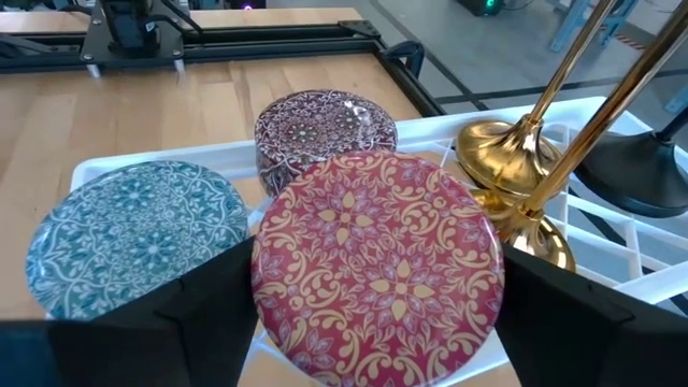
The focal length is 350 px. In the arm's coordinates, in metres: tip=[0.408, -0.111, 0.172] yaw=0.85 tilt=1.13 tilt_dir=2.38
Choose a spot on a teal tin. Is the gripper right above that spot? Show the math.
Teal tin: pixel (135, 232)
Spot straight below the gripper: (376, 251)
Offset right in the picture ≈ -0.073 m
Offset up in the picture ≈ 0.001 m
Picture right, in the arm's axes = (cos(yaw), sin(yaw)) = (cos(0.85), sin(0.85)) = (0.660, 0.751)
Picture up, in the arm's axes = (-sin(yaw), cos(yaw)) = (-0.751, 0.660)
Move = offset right × picture right + offset up × picture up = -0.073 × (0.660, 0.751) + 0.001 × (-0.751, 0.660) = (-0.049, -0.054) m
Goal = tip + move = (0.408, -0.111) + (-0.049, -0.054) = (0.359, -0.165) m
Distance to move = √((-0.049)² + (-0.054)²) = 0.073 m
Lined up (within 0.02 m)? 0.073 ≥ 0.02, so no
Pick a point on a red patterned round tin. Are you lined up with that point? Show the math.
Red patterned round tin: pixel (375, 263)
Spot straight below the gripper: (376, 251)
Offset right in the picture ≈ -0.005 m
Offset up in the picture ≈ -0.017 m
Picture right, in the arm's axes = (cos(yaw), sin(yaw)) = (cos(0.85), sin(0.85)) = (0.660, 0.751)
Picture up, in the arm's axes = (-sin(yaw), cos(yaw)) = (-0.751, 0.660)
Move = offset right × picture right + offset up × picture up = -0.005 × (0.660, 0.751) + (-0.017) × (-0.751, 0.660) = (0.009, -0.015) m
Goal = tip + move = (0.408, -0.111) + (0.009, -0.015) = (0.417, -0.126) m
Distance to move = √(0.009² + (-0.015)²) = 0.017 m
Lined up (within 0.02 m)? 0.017 < 0.02, so yes
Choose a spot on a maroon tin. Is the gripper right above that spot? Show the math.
Maroon tin: pixel (321, 123)
Spot straight below the gripper: (376, 251)
Offset right in the picture ≈ -0.021 m
Offset up in the picture ≈ 0.062 m
Picture right, in the arm's axes = (cos(yaw), sin(yaw)) = (cos(0.85), sin(0.85)) = (0.660, 0.751)
Picture up, in the arm's axes = (-sin(yaw), cos(yaw)) = (-0.751, 0.660)
Move = offset right × picture right + offset up × picture up = -0.021 × (0.660, 0.751) + 0.062 × (-0.751, 0.660) = (-0.060, 0.025) m
Goal = tip + move = (0.408, -0.111) + (-0.060, 0.025) = (0.348, -0.086) m
Distance to move = √((-0.060)² + 0.025²) = 0.065 m
Lined up (within 0.02 m)? 0.065 ≥ 0.02, so no
